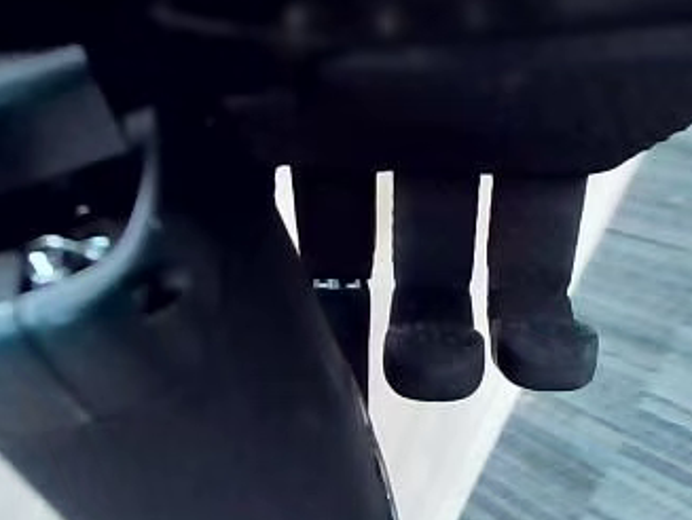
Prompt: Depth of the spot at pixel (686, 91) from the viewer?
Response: Approx. 63 millimeters

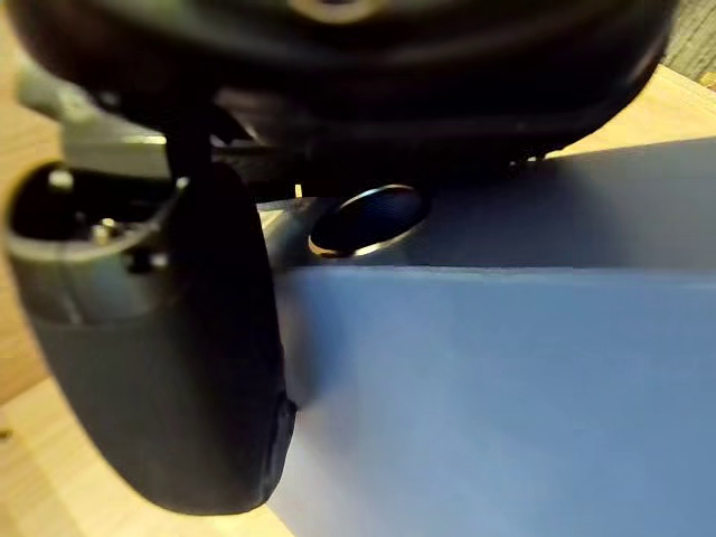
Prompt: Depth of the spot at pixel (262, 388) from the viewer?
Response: Approx. 61 millimeters

